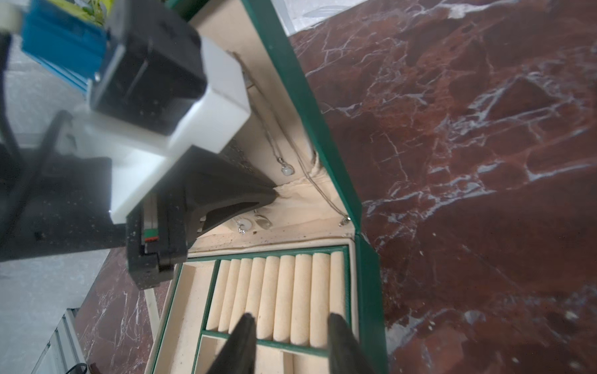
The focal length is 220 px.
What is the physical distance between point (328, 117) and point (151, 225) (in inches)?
10.57

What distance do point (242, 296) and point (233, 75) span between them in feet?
0.59

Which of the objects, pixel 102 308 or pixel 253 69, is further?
pixel 102 308

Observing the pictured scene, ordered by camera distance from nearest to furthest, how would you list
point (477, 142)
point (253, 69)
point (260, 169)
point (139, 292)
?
point (253, 69) → point (260, 169) → point (477, 142) → point (139, 292)

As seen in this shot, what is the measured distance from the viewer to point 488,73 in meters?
0.23

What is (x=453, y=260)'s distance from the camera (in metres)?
0.18

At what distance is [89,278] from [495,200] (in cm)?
83.6

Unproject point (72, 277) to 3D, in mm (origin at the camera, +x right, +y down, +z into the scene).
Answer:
(-577, 216, 542)

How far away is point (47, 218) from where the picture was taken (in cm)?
10.5

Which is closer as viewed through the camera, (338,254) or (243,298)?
(338,254)

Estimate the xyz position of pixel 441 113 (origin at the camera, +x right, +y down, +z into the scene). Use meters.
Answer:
(0.148, -0.070, 0.241)

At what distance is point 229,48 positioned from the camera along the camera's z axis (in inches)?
5.34

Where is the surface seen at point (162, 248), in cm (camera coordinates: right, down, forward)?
(-7.0, 3.0, 11.1)

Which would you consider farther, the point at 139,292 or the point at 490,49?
the point at 139,292

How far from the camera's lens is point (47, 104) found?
507 millimetres

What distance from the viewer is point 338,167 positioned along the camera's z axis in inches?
6.30

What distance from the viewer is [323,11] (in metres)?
0.47

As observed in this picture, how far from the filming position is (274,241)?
0.698 ft

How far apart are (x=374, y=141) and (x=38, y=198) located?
0.28 metres

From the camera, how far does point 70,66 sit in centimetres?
6.5

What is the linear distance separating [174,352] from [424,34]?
463 millimetres

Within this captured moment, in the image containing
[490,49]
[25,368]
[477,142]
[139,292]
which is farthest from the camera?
[25,368]

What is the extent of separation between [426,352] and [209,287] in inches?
7.82
